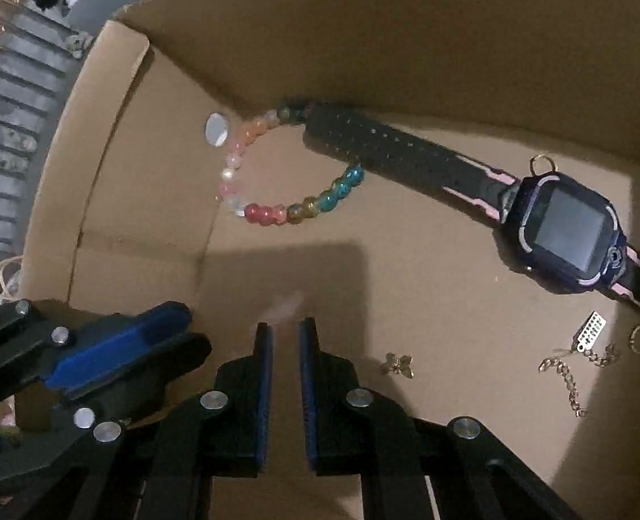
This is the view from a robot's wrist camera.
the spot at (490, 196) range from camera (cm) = 14
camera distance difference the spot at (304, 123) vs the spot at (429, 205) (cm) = 4
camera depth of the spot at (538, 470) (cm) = 12
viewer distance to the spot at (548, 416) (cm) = 12
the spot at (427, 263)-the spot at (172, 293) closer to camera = spot at (427, 263)
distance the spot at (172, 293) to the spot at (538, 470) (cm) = 22
